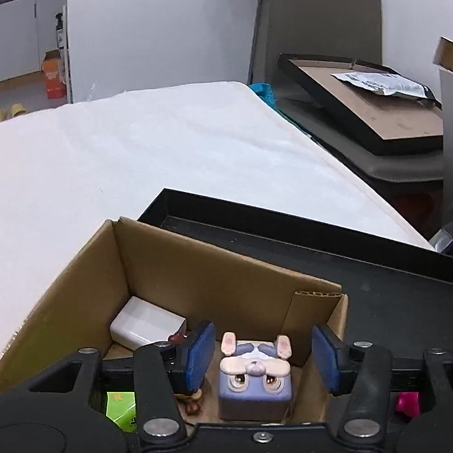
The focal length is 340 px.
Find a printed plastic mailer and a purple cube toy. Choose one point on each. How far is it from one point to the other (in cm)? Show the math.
Printed plastic mailer: pixel (386, 82), depth ~ 71.6 cm
Purple cube toy: pixel (254, 384), depth ~ 18.8 cm
Difference across the image ~ 56.2 cm
Depth difference = 71.6 - 18.8 = 52.8 cm
Straight-line distance = sqrt(difference across the image**2 + depth difference**2) = sqrt(56.2**2 + 52.8**2) = 77.1 cm
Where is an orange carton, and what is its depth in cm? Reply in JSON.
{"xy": [51, 74], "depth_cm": 160.8}
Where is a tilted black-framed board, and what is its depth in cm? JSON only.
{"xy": [372, 109], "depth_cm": 68.7}
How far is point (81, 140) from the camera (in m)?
0.471
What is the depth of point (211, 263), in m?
0.200
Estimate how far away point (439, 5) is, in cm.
65.7
